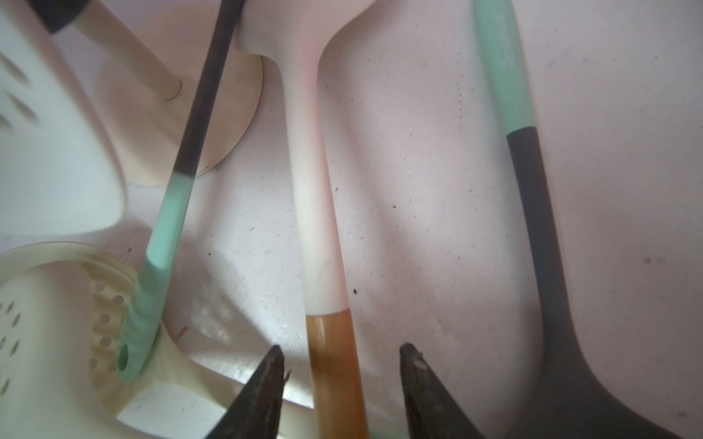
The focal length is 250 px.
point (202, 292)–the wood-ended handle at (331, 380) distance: 4 inches
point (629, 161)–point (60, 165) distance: 10 inches
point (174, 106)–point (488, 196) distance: 9 inches
